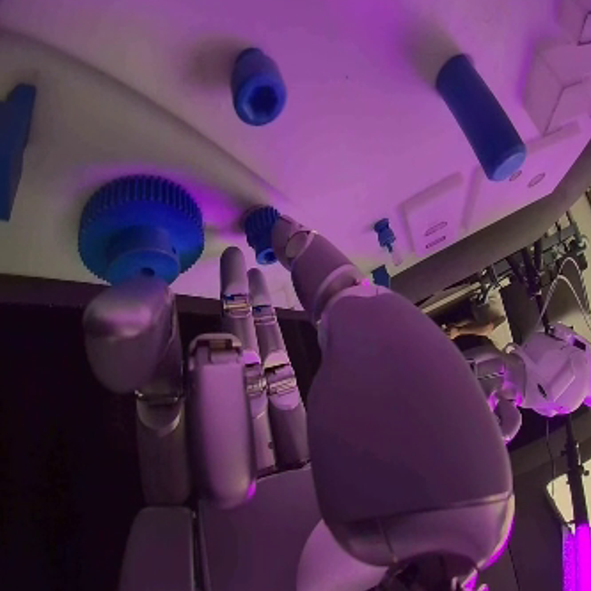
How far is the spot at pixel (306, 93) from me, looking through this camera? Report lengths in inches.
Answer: 2.7 in
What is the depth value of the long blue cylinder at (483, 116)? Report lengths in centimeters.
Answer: 5.5 cm
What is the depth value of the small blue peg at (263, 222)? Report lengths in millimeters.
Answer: 124 mm
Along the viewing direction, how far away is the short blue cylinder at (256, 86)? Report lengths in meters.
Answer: 0.049 m
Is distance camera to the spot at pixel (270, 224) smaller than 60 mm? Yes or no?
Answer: no
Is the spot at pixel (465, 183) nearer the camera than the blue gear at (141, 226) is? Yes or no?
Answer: no
